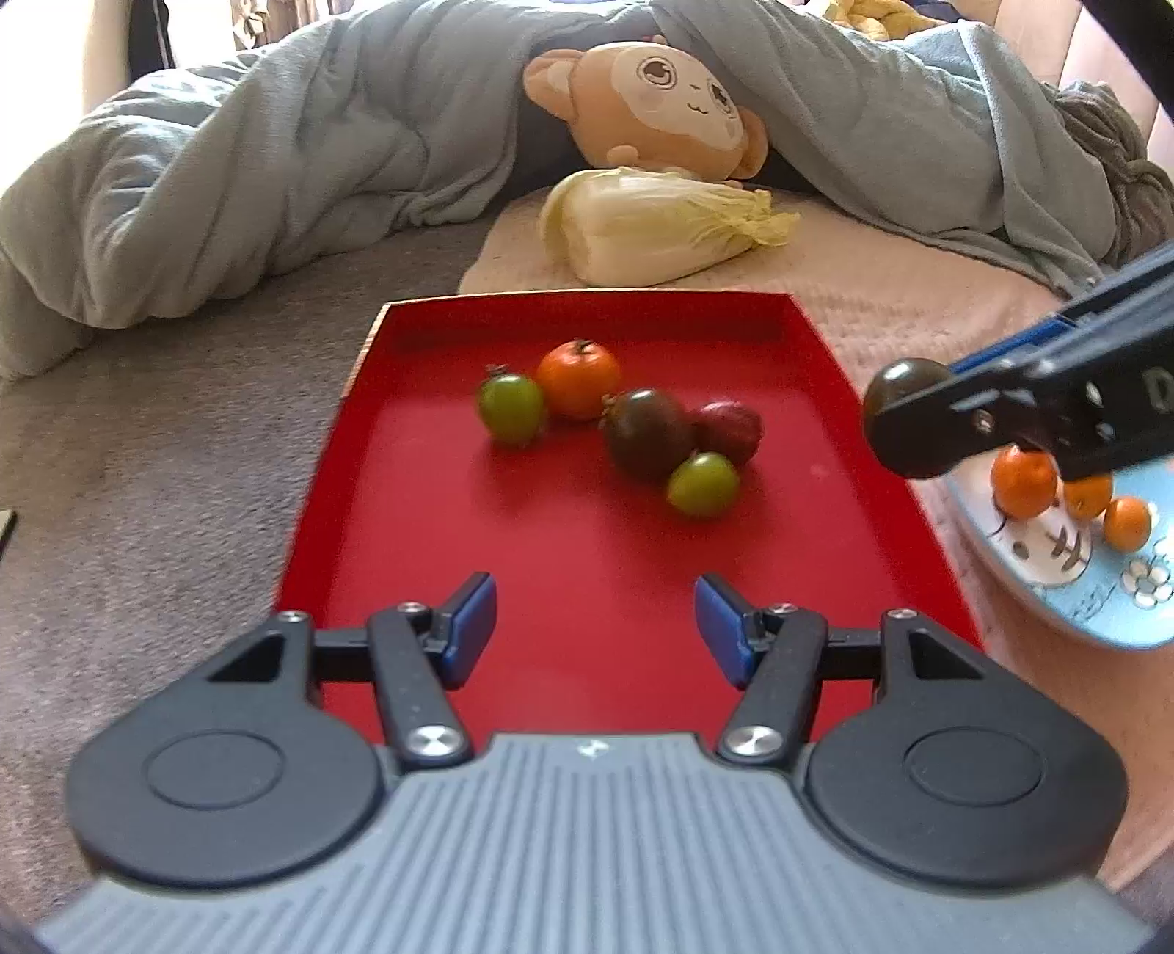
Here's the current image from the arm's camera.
Q: I need the width of the green fruit. Roughly is fine.
A: 35 mm
Q: What distance is there between the plush monkey at (654, 103) and the grey blanket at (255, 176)? Roughly is fine.
A: 330 mm
Q: What's the z-distance of the cabbage from the camera? Roughly is fine.
A: 334 mm
Q: what is distance between the green fruit at (508, 408) and the cabbage at (654, 227)
Roughly is fine.
A: 175 mm
Q: Identify the one closer to the camera: the plush monkey or the green fruit.
A: The green fruit
Q: At what distance from the camera does the grey blanket appear? Roughly is fine.
A: 334 mm
